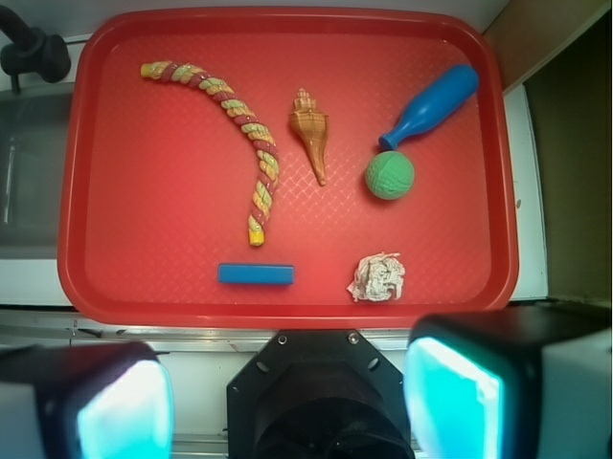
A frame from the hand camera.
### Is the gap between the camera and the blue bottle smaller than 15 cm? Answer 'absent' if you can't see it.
no

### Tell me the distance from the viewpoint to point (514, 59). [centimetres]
Looks like 27.6 cm.

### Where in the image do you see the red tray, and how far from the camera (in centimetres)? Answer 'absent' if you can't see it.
(106, 288), 28.3 cm

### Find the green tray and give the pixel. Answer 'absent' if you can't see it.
absent

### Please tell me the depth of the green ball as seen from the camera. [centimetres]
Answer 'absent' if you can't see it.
The depth is 26.2 cm.

